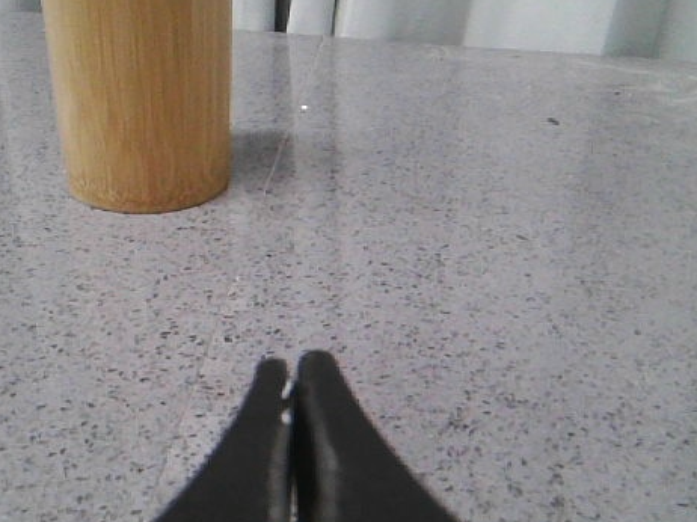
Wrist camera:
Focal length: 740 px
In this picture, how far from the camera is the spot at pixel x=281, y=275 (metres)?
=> Approximately 0.298 m.
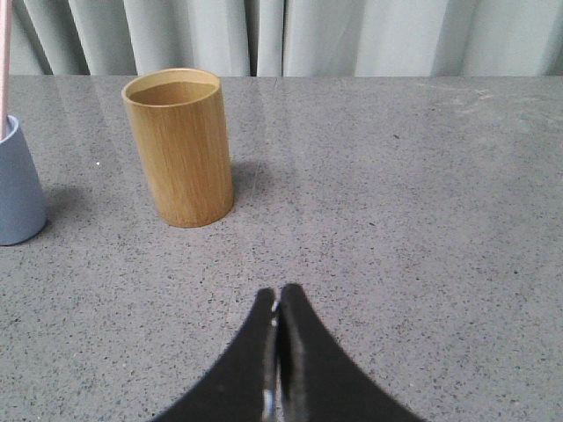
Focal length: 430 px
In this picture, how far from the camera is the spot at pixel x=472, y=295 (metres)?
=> Approximately 0.346 m.
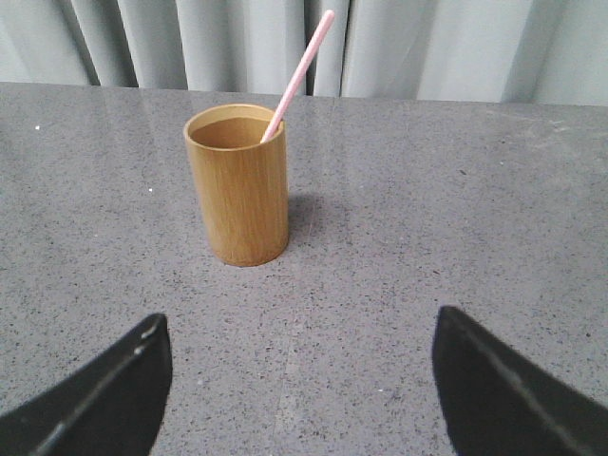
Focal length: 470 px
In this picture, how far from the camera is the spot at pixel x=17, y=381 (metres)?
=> Approximately 0.353 m.
